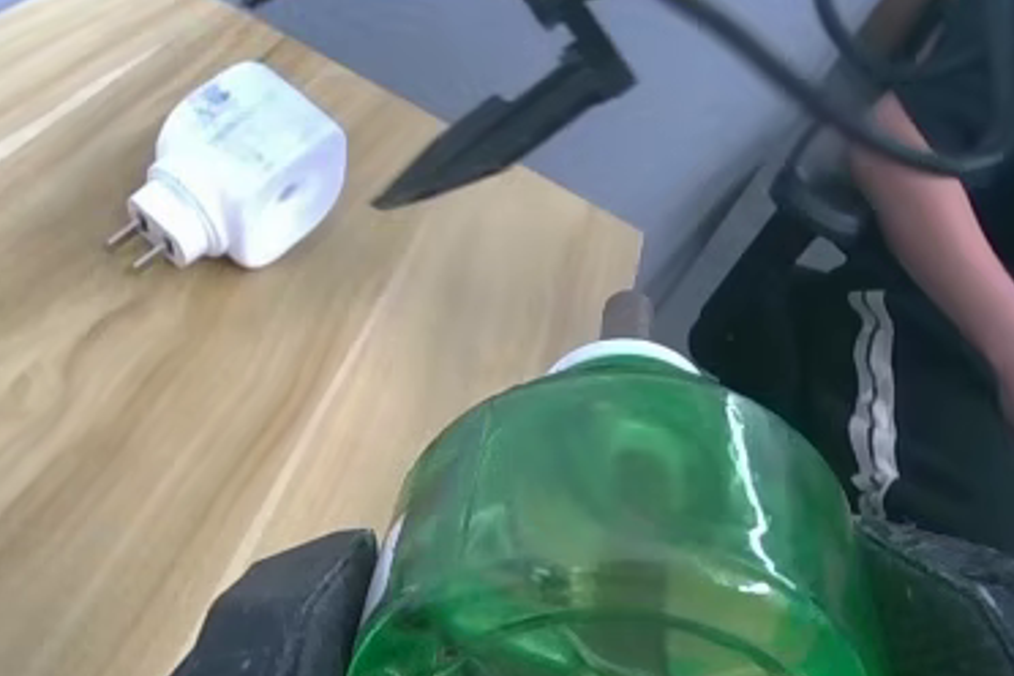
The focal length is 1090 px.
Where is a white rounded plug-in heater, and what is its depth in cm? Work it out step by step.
Position in the image: (246, 164)
Opposite edges: (170, 261), (305, 93)
Apparent size = sqrt((305 - 170)**2 + (261 - 93)**2) = 216 px
True size ~ 8.1 cm
Depth = focal length * true size / apparent size = 1090 * 8.1 / 216 = 40.9 cm
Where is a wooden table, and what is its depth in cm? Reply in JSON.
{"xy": [9, 527], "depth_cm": 29.0}
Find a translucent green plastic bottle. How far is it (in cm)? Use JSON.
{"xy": [611, 650], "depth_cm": 8.1}
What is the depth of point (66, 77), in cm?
44.3
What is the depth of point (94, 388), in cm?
33.6
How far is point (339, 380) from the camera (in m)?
0.385
